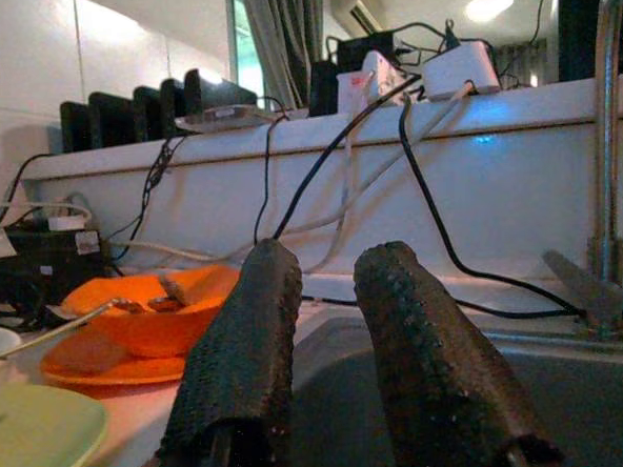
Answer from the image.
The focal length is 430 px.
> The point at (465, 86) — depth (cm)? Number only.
40.6
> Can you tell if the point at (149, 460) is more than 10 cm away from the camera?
yep
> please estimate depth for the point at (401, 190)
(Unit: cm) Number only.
48.6
